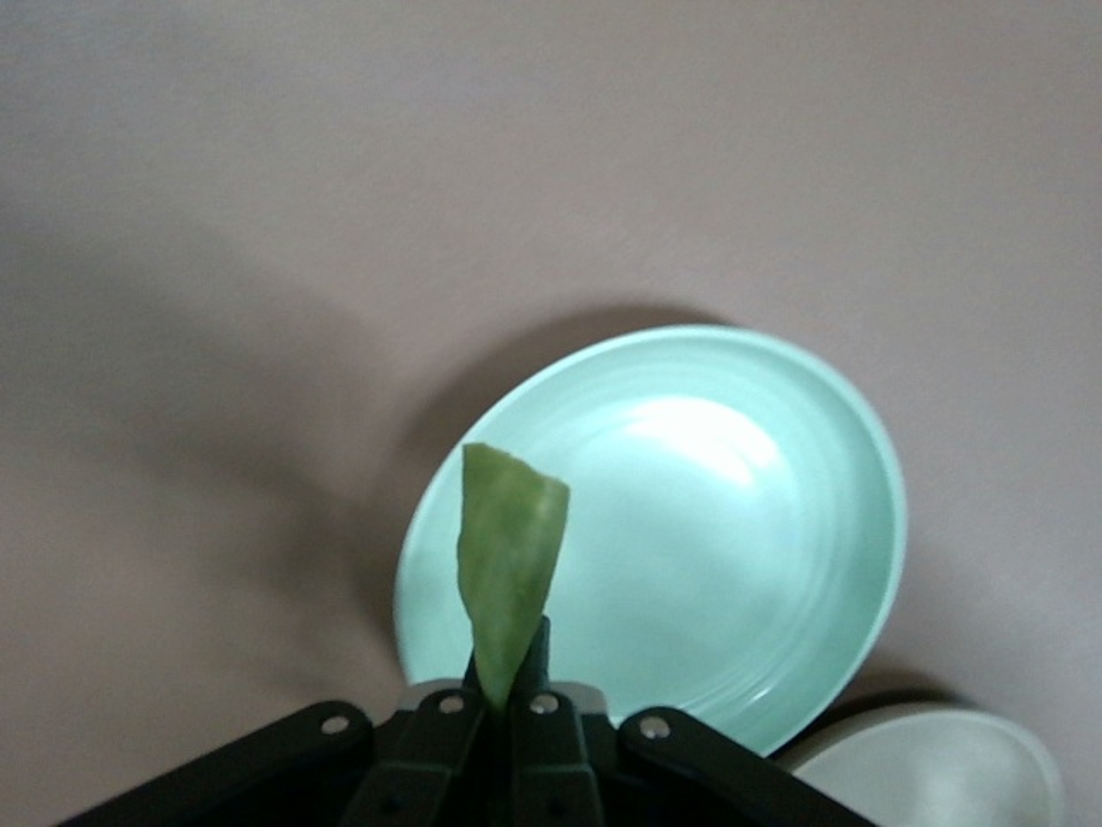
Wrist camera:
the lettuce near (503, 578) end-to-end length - 4.8 centimeters.
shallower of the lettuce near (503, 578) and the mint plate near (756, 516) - The lettuce.
